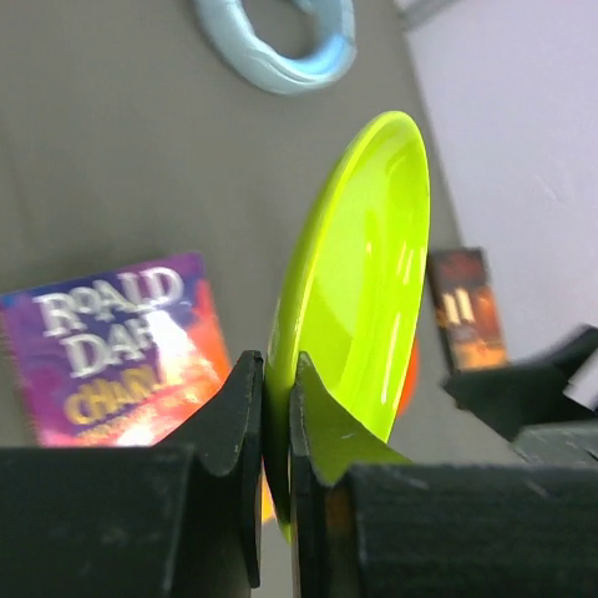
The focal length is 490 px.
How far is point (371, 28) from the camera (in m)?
0.639
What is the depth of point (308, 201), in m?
0.476
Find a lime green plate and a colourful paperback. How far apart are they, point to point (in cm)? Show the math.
Lime green plate: pixel (350, 298), depth ≈ 19.8 cm
Colourful paperback: pixel (118, 351), depth ≈ 29.7 cm
Difference in the image plane ≈ 13.0 cm
Depth difference = 29.7 − 19.8 = 9.9 cm
Distance = √(difference in the image plane² + depth difference²) = √(13.0² + 9.9²) = 16.3 cm
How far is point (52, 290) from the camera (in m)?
0.279
